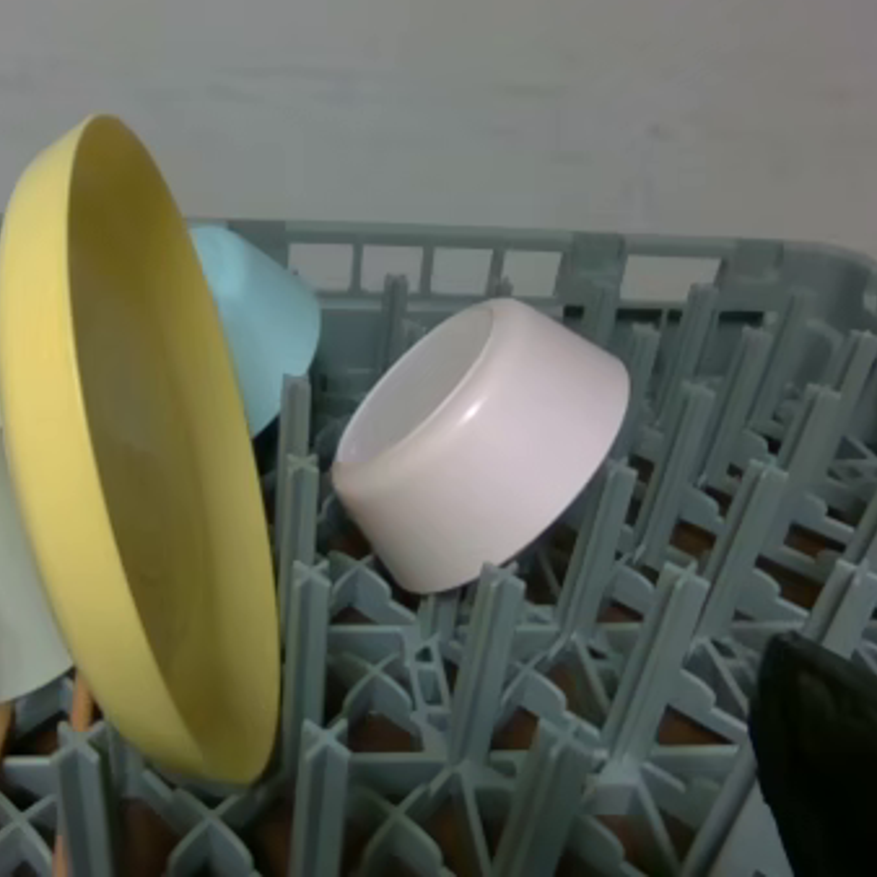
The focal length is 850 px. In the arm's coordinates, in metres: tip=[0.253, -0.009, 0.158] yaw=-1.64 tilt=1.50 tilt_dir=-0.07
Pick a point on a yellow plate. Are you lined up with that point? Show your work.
Yellow plate: at (133, 473)
Going straight down, the gripper lands: below the image
Error right in the image ~ -0.060 m
Error up in the image ~ 0.164 m
Image right, in the arm's axes = (cos(yaw), sin(yaw)) = (cos(-1.64), sin(-1.64)) = (-0.069, -0.998)
Image up, in the arm's axes = (-sin(yaw), cos(yaw)) = (0.998, -0.069)
Move = error right * image right + error up * image up = -0.060 * (-0.069, -0.998) + 0.164 * (0.998, -0.069) = (0.168, 0.049) m
Goal = tip + move = (0.253, -0.009) + (0.168, 0.049) = (0.421, 0.040) m
Length of the move = sqrt(0.168**2 + 0.049**2) = 0.175 m
Lined up (within 0.02 m)? 0.175 >= 0.02, so no
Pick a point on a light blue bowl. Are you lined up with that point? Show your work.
Light blue bowl: at (265, 302)
Going straight down, the gripper lands: below the image
Error right in the image ~ -0.023 m
Error up in the image ~ 0.254 m
Image right, in the arm's axes = (cos(yaw), sin(yaw)) = (cos(-1.64), sin(-1.64)) = (-0.069, -0.998)
Image up, in the arm's axes = (-sin(yaw), cos(yaw)) = (0.998, -0.069)
Move = error right * image right + error up * image up = -0.023 * (-0.069, -0.998) + 0.254 * (0.998, -0.069) = (0.255, 0.005) m
Goal = tip + move = (0.253, -0.009) + (0.255, 0.005) = (0.508, -0.004) m
Length of the move = sqrt(0.255**2 + 0.005**2) = 0.255 m
Lined up (within 0.02 m)? 0.255 >= 0.02, so no
